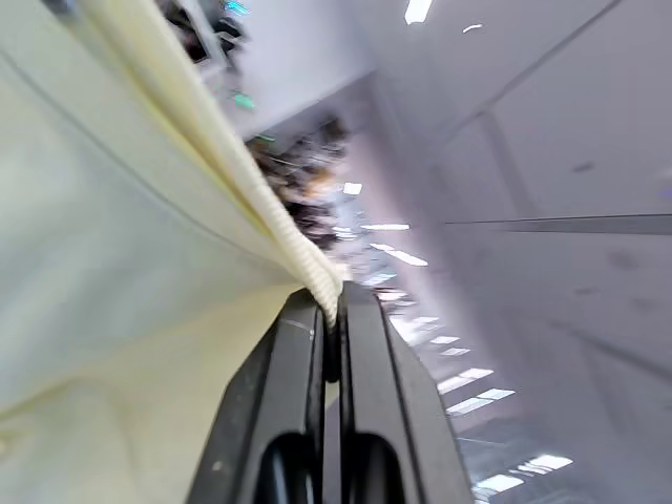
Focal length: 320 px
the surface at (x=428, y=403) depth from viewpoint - 0.060 meters
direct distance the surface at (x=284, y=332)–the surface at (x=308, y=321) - 0.006 meters
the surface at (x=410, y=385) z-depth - 0.062 meters
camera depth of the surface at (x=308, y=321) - 0.074 meters
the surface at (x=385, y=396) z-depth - 0.060 meters
